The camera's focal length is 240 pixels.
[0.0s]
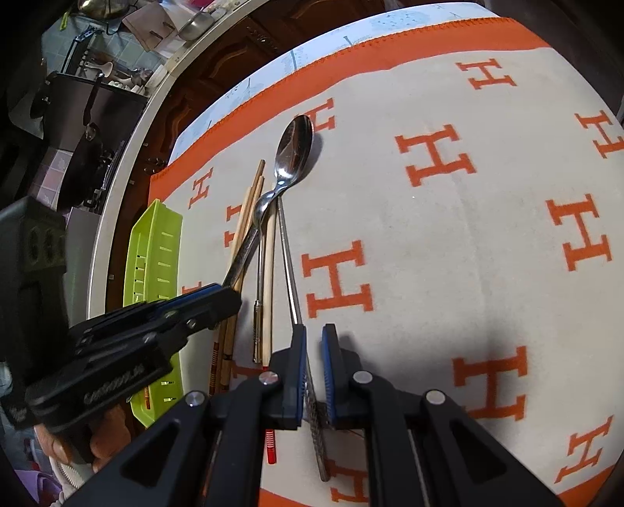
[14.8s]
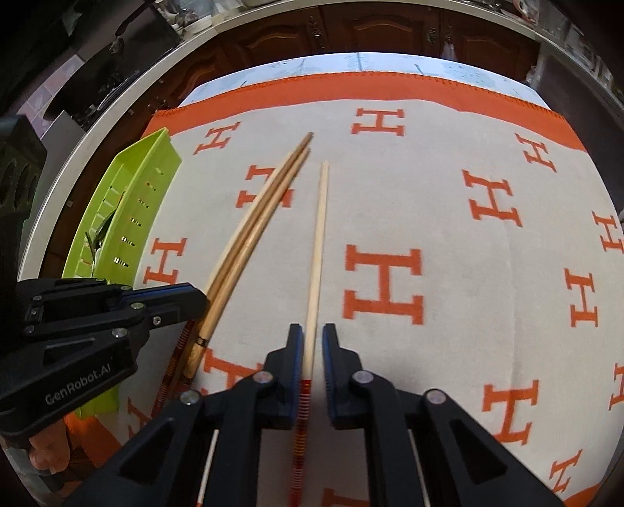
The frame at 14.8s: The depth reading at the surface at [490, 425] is 0.087 m.
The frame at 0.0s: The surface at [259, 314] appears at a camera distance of 0.179 m.
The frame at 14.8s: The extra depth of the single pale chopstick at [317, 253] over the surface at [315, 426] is 0.037 m.
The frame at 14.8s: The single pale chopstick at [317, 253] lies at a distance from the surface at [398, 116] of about 0.157 m.
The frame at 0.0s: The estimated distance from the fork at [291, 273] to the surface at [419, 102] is 0.171 m.
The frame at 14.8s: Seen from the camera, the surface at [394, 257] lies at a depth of 0.137 m.
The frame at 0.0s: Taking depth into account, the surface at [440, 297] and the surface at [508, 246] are 0.051 m apart.
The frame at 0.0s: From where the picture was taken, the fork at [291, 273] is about 0.173 m away.
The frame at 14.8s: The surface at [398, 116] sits 0.180 m from the camera.
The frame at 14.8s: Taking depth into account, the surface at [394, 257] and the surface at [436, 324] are 0.047 m apart.
